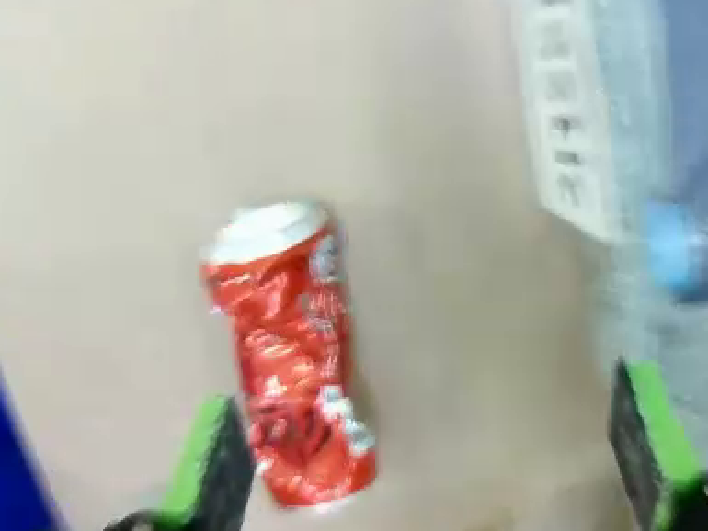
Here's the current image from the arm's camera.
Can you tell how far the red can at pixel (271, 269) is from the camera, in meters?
About 0.243 meters from the camera.

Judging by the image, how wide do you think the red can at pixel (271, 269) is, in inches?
About 1.8 inches across.

